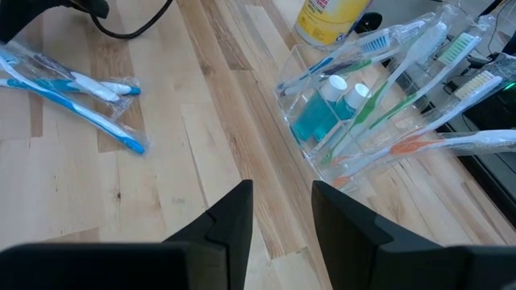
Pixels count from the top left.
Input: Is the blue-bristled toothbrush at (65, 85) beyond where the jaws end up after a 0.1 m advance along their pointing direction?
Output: Yes
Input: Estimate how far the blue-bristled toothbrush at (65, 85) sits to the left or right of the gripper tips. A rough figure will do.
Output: 0.21 m to the left
